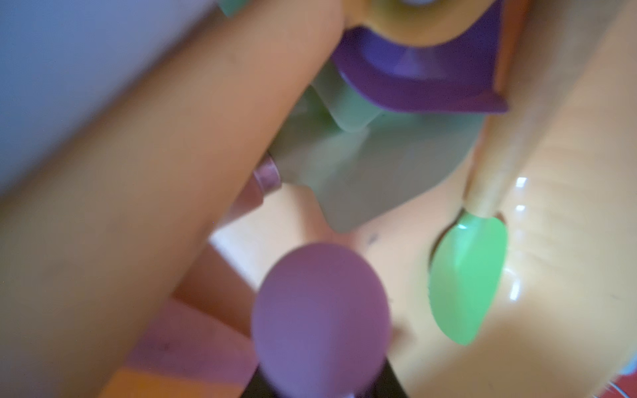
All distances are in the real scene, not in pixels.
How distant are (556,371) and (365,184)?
0.699ft

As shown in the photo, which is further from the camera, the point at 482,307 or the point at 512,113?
the point at 482,307

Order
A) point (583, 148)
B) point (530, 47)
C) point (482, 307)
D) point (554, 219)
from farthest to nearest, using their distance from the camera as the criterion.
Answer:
1. point (482, 307)
2. point (554, 219)
3. point (583, 148)
4. point (530, 47)

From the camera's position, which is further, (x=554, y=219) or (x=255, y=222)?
(x=554, y=219)

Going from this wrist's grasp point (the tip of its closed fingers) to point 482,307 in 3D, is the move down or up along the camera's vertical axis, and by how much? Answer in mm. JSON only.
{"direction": "down", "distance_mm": 35}

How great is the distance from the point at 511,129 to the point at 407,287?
0.10 metres

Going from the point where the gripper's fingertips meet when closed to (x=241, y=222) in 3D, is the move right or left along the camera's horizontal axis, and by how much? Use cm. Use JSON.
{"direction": "left", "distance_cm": 3.5}

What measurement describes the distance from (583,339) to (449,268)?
0.393ft

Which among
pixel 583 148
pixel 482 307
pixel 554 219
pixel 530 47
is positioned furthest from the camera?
pixel 482 307

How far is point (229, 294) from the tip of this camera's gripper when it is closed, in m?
0.05

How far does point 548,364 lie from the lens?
0.554ft

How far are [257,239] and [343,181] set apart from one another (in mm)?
46

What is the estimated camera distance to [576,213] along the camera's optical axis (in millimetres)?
137

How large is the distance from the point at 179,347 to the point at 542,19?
18.1 cm

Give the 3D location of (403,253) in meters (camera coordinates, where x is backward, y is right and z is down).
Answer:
(-0.137, 0.050, 0.035)

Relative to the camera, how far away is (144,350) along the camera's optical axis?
8.1 cm

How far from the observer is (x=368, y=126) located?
8.8 cm

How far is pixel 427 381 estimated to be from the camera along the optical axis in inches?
7.44

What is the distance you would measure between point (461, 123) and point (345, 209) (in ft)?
0.20

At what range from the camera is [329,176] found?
3.51 inches

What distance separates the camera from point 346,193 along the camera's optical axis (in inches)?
3.66

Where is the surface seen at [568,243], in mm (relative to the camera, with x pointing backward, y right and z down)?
(-152, 168, 33)

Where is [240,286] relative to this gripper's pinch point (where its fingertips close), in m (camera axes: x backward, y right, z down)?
(-0.013, -0.040, -0.008)

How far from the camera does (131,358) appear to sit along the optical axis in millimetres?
79

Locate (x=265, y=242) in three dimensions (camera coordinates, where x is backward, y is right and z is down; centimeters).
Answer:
(-10.3, -2.6, 2.1)

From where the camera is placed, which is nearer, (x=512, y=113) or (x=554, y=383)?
(x=512, y=113)

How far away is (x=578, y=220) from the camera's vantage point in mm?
139
